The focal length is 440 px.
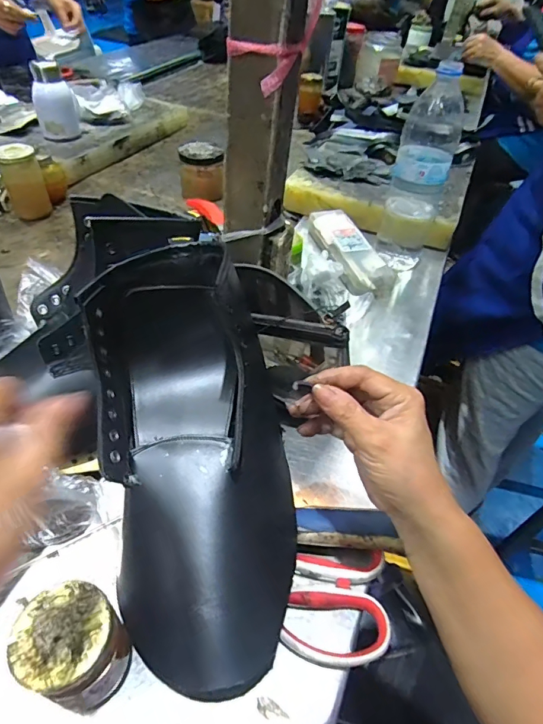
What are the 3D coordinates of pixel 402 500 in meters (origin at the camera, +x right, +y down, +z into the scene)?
(0.082, 0.087, 0.275)

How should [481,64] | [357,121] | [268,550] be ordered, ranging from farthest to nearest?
[481,64] → [357,121] → [268,550]

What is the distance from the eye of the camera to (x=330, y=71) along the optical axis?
134.9 centimetres

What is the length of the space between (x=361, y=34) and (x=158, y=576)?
162.2 centimetres

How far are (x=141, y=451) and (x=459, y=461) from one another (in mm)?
752

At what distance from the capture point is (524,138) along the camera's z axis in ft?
4.898

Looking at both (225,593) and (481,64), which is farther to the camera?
(481,64)

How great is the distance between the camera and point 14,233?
71.8 cm

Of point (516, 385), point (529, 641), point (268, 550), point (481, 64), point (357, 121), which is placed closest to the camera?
point (529, 641)

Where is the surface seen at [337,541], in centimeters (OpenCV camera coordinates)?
(5.4, 14.9, 36.4)

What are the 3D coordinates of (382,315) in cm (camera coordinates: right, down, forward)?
(15.6, -6.6, 62.3)

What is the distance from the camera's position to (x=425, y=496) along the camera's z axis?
0.270m

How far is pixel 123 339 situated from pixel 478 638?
32.9 cm

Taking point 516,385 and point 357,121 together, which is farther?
point 357,121

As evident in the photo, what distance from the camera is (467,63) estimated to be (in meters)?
1.445

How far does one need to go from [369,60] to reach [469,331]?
111.8cm

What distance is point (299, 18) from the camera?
0.358 meters

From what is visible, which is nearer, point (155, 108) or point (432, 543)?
point (432, 543)

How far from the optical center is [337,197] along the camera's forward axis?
76.3 centimetres

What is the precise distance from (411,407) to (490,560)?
113mm

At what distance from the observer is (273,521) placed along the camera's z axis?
36.0cm

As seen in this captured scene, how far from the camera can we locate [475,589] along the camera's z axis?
280mm

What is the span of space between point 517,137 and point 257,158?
59.38 inches
